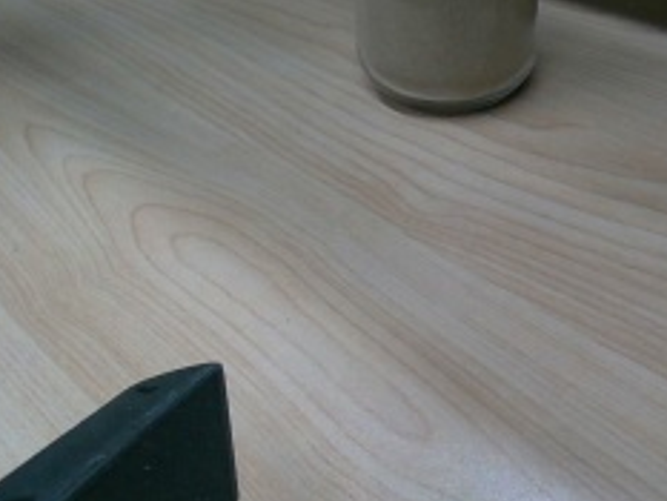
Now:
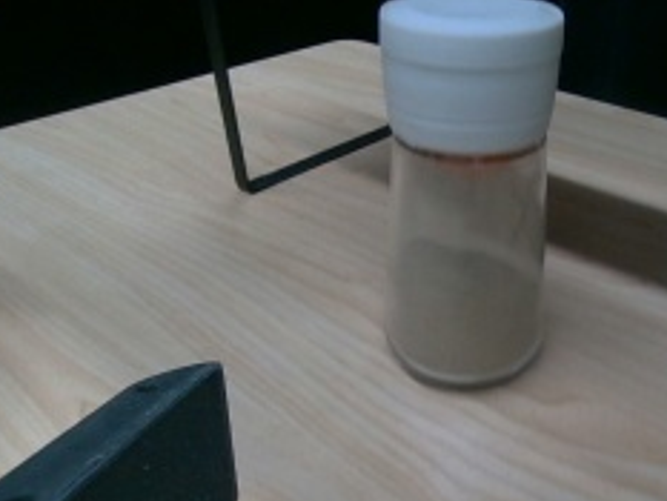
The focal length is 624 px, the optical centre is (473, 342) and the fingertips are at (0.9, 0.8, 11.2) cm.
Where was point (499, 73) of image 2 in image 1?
out of view
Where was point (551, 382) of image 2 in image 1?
[542, 110]
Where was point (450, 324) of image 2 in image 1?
[423, 39]
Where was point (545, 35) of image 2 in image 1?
out of view
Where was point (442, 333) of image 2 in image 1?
[414, 48]
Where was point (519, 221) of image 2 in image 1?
out of view
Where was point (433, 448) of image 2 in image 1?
[403, 163]
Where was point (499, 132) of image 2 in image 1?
out of view
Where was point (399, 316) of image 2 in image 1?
[367, 32]
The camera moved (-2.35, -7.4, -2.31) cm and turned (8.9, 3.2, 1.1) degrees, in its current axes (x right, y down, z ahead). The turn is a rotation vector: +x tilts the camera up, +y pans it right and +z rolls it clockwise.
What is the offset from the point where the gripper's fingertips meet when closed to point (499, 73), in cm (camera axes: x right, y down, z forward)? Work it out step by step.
In image 1: out of view, so can't triangulate
Depth ≈ 21.6 cm
Right of the camera = (x − centre x) × depth ÷ focal length = (499 − 473) × 21.6 ÷ 624 = 0.9 cm
Down from the camera = (y − centre y) × depth ÷ focal length = (73 − 342) × 21.6 ÷ 624 = -9.3 cm
From the fingertips = (right, down, depth) − fingertips = (0.9, -9.3, 21.6) − (0.9, 0.8, 11.2) = (0.0, -10.1, 10.4) cm
Would closing now pinch that exact spot? no
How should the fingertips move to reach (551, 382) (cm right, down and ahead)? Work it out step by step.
In image 1: (542, 110)
Lens distortion: small
With the camera's turn undone = (542, 110) rotated by (-8.9, -3.2, -1.1) degrees = (501, 215)
Disparity in y = 215 − 382 = -167 px
Pixels from centre = 215 − 342 = -127 px
Depth = (focal length × move down − pixels from centre × move ahead) ÷ disparity = (624 × (-7.4) − (-127) × (-2.31)) ÷ (-167) = (-4617.6 − 293.37) ÷ (-167) = -4910.97 ÷ (-167) = 29.4 cm
Right of the camera = (x − centre x) × depth ÷ focal length = (551 − 473) × 29.4 ÷ 624 = 3.7 cm
Down from the camera = (y − centre y) × depth ÷ focal length = (382 − 342) × 29.4 ÷ 624 = 1.9 cm
From the fingertips = (right, down, depth) − fingertips = (3.7, 1.9, 29.4) − (0.9, 0.8, 11.2) = (2.8, 1.1, 18.2) cm
Would closing now pinch that exact spot? no
